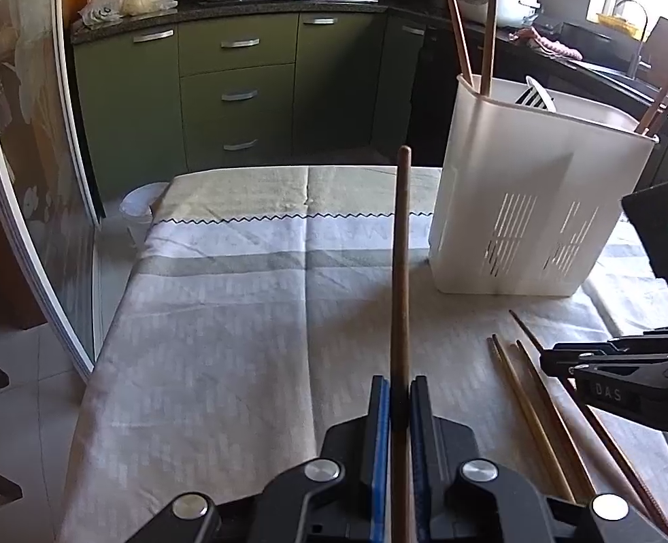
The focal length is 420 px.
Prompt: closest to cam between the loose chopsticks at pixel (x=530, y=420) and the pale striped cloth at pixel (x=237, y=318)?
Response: the loose chopsticks

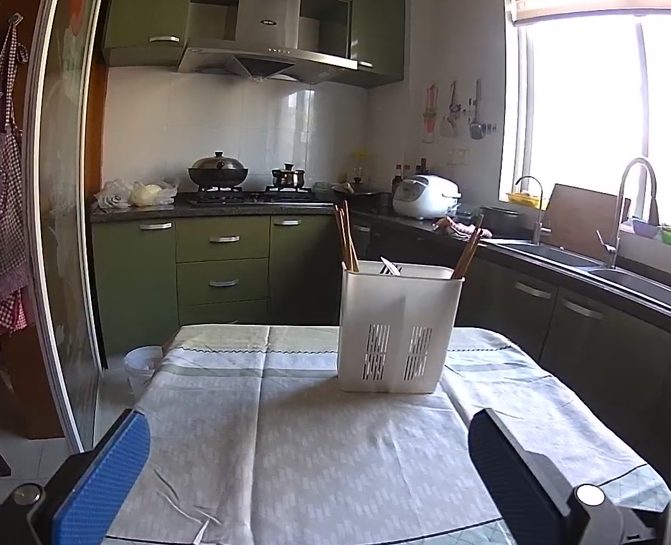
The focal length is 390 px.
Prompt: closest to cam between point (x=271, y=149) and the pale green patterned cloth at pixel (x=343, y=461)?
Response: the pale green patterned cloth at pixel (x=343, y=461)

